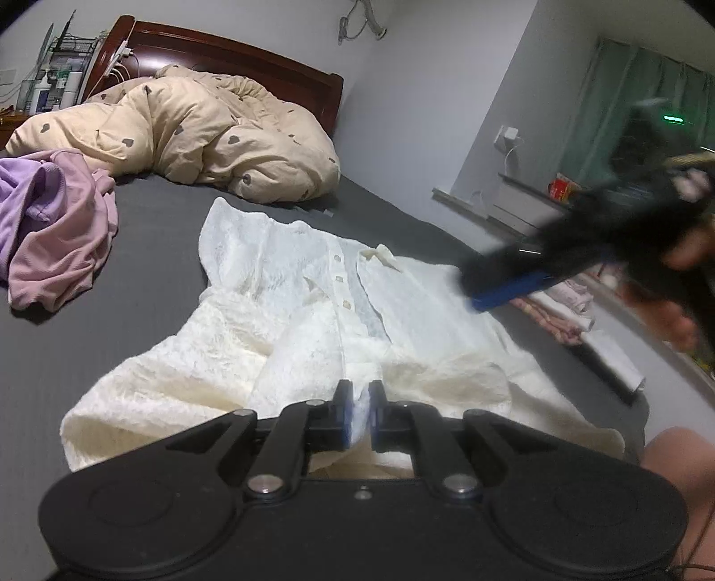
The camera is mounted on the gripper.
### What's the camera depth reading for point [303, 42] (centimetres)? Just the number.
152.7

### Can you tell me which is farther away, the beige duvet near [201, 134] or point [86, 335]?
beige duvet near [201, 134]

### Check whether the distance from the camera to point [559, 347] is below 40 cm. Write 1 for yes and 0 for no.
0

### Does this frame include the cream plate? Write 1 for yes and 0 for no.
0

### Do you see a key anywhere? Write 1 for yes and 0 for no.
0

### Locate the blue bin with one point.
not in the image

### In the actual world, point [164, 549] is how far from the dark grey bed near [134, 331] (centimetres)? Just the number.
23.0

